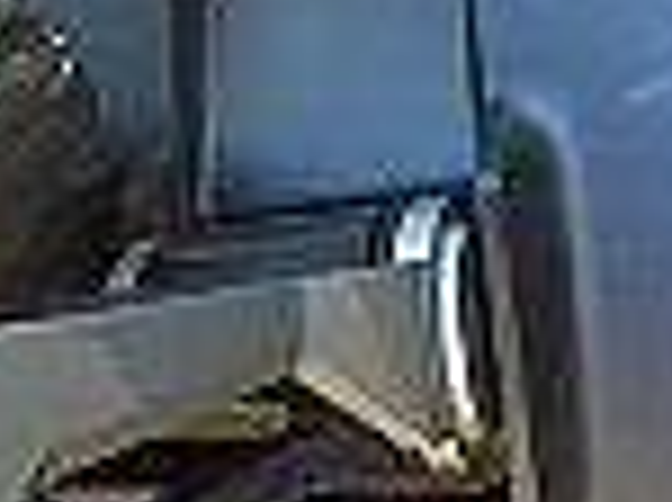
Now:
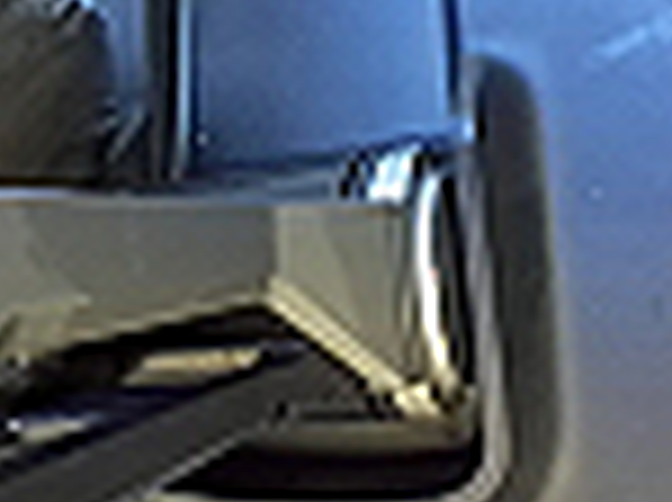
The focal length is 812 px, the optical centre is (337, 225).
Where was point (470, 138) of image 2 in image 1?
[489, 196]
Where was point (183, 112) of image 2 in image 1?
[209, 156]
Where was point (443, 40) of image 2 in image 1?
[469, 88]
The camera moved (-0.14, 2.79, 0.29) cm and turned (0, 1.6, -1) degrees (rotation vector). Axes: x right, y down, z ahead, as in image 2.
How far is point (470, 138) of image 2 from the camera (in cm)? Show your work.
In image 1: (489, 196)
Lens distortion: small
With the camera's turn undone = (489, 196) rotated by (0, -1.6, 1) degrees = (466, 199)
Shift in y = 199 - 138 = 61 px
Pixels from centre = 199 - 225 = -26 px
Depth = (focal length * move down - pixels from centre * move ahead) / shift = (812 * 2.79 - (-26) * 0.29) / 61 = (2265.48 - (-7.54)) / 61 = 2273.02 / 61 = 37.3 cm
